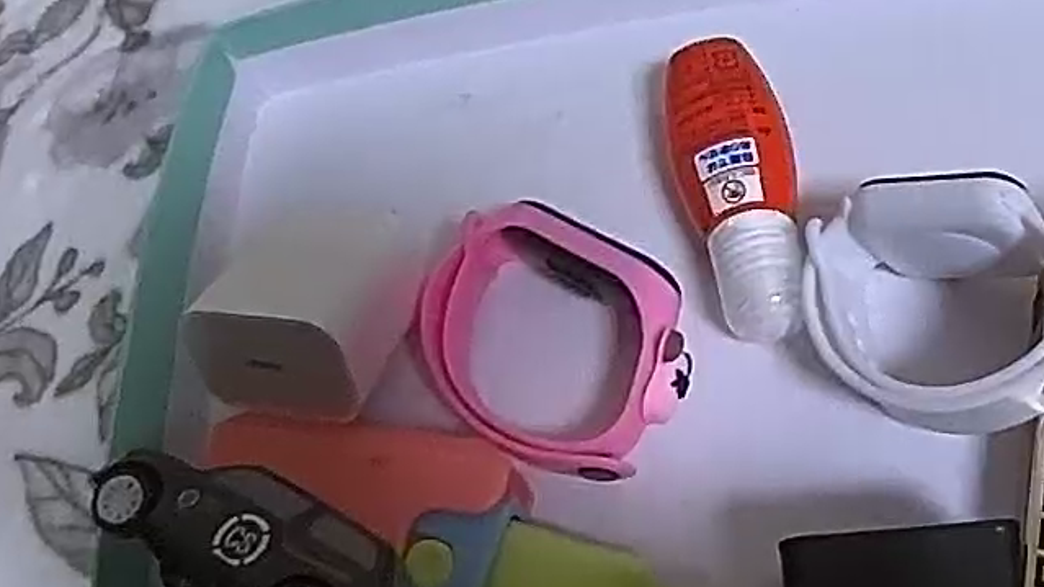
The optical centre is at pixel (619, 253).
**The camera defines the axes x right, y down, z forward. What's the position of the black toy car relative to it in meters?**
(-0.058, 0.043, 0.155)

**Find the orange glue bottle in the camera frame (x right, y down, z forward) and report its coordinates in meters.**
(0.019, -0.040, 0.220)

